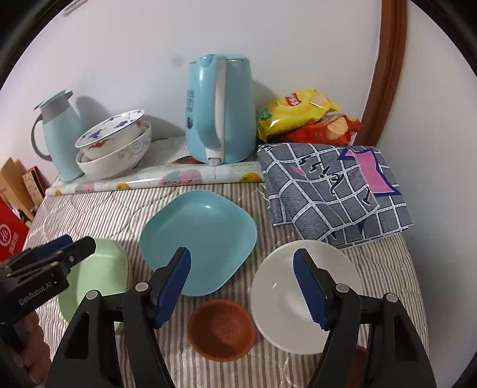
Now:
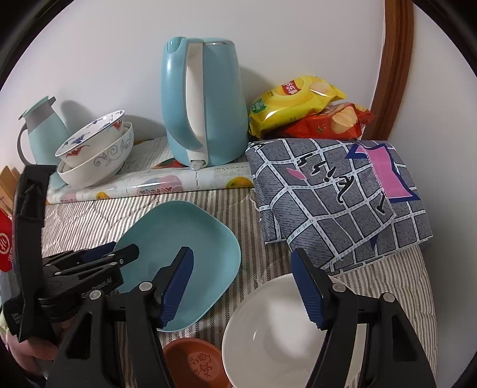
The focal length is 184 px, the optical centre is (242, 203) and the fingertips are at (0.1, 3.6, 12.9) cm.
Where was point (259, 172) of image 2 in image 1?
[270, 168]
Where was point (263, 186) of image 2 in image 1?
[273, 179]
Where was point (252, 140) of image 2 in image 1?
[260, 143]
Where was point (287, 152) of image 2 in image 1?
[291, 153]
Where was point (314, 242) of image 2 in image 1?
[313, 219]
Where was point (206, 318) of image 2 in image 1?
[227, 286]
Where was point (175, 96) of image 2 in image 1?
[206, 103]
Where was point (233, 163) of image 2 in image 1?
[245, 162]
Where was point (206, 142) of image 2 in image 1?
[223, 143]
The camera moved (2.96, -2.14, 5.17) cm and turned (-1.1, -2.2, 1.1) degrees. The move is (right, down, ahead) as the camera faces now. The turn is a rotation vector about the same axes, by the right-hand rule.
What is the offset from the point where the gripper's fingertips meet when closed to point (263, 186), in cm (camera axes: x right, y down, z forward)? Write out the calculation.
Match in image 1: (273, 179)
Lens distortion: small
Corrected for the turn = (273, 179) rotated by (1.1, 2.2, -1.1) degrees = (280, 175)
Parallax in x = 280 - 263 = 17 px
Pixels from centre = 280 - 242 = 38 px
Depth = (focal length * move right - pixels from centre * move ahead) / parallax = (184 * 2.96 - 38 * 5.17) / 17 = (544.64 - 196.46) / 17 = 348.18 / 17 = 20.5 cm
Right of the camera = (x - centre x) * depth / focal length = (263 - 242) * 20.5 / 184 = 2.3 cm
Down from the camera = (y - centre y) * depth / focal length = (186 - 203) * 20.5 / 184 = -1.9 cm
Offset = (right, down, depth) - fingertips = (2.3, -1.9, 20.5) - (0.1, 3.6, 12.9) = (2.2, -5.5, 7.6) cm
Is that point where the fingertips would close? no
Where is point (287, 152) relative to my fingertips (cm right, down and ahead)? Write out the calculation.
Match in image 1: (291, 153)
Lens distortion: small
Corrected for the turn = (291, 153) rotated by (1.1, 2.2, -1.1) degrees = (298, 148)
Parallax in x = 298 - 287 = 11 px
Pixels from centre = 298 - 242 = 56 px
Depth = (focal length * move right - pixels from centre * move ahead) / parallax = (184 * 2.96 - 56 * 5.17) / 11 = (544.64 - 289.52) / 11 = 255.12 / 11 = 23.2 cm
Right of the camera: about 6.0 cm
Down from the camera: about -6.7 cm
Offset = (right, down, depth) - fingertips = (6.0, -6.7, 23.2) - (0.1, 3.6, 12.9) = (5.9, -10.3, 10.3) cm
Is that point where the fingertips would close? no
